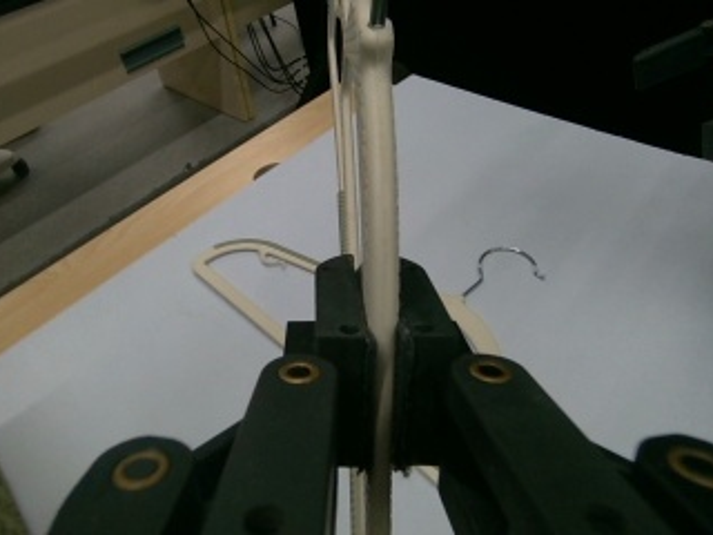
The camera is 0.319m above the table.
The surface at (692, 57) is 0.152m above the table.
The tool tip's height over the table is 0.230m.
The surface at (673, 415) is 0.000m above the table.
